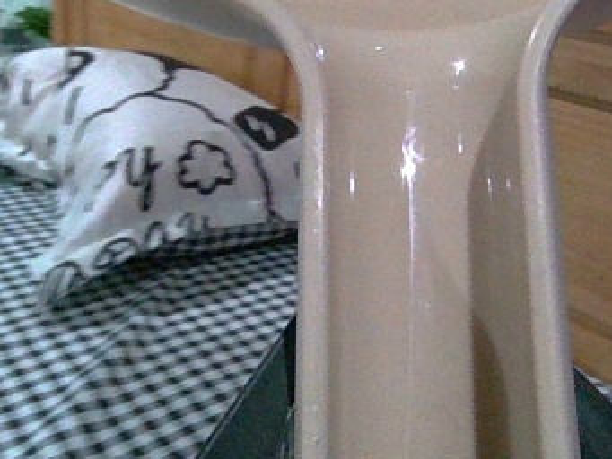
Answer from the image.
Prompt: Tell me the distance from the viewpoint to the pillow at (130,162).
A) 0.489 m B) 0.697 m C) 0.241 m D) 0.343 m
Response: B

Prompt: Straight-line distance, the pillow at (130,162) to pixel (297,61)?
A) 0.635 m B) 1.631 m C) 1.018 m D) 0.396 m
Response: A

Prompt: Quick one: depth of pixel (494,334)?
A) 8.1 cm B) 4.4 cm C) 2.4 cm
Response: A

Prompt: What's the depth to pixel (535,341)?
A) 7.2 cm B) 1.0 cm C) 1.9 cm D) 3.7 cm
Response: A

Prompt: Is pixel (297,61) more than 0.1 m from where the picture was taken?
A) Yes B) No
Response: B

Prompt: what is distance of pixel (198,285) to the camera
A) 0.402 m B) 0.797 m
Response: B

